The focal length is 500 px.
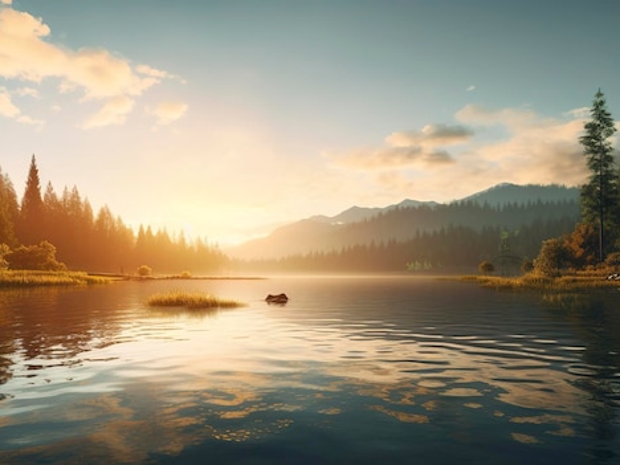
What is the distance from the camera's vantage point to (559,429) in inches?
417

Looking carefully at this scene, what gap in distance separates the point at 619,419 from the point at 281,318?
25.9 meters

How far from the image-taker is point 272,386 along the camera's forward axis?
1491cm

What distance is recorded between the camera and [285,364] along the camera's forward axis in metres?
18.3

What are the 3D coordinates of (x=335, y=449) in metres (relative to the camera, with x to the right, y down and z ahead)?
(0.48, 4.07, 9.46)

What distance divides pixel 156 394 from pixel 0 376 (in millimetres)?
5934

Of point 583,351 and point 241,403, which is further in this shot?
point 583,351

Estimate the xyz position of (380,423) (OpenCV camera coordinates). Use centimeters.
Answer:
(155, 419, 1111)

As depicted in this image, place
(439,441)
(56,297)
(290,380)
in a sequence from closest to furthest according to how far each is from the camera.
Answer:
(439,441)
(290,380)
(56,297)

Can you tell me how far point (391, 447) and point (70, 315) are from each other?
32579mm

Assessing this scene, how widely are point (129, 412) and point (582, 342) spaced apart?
20683 mm

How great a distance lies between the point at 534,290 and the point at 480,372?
55.5m

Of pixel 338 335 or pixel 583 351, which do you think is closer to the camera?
pixel 583 351

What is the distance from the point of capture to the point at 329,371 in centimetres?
1713

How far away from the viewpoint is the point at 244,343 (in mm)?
23651

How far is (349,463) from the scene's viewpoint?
8776 mm

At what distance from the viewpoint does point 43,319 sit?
33.3m

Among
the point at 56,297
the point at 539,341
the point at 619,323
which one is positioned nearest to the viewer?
the point at 539,341

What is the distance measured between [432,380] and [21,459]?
36.8 feet

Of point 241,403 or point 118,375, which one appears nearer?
point 241,403

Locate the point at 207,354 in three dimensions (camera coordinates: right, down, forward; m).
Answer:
(-4.22, 5.00, 20.54)

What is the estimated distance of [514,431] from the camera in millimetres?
10519

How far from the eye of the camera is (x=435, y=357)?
787 inches
